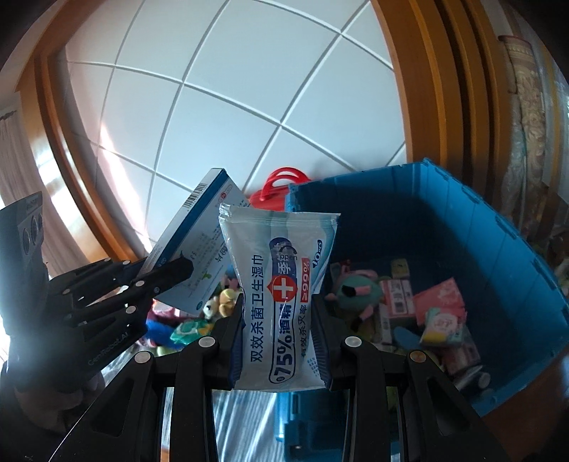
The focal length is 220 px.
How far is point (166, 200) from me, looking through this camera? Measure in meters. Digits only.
0.948
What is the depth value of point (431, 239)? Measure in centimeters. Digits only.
52.2
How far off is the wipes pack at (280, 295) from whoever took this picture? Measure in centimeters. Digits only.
10.3
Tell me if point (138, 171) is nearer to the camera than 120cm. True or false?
true
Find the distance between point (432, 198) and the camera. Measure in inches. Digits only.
18.8
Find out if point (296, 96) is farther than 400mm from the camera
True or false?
true
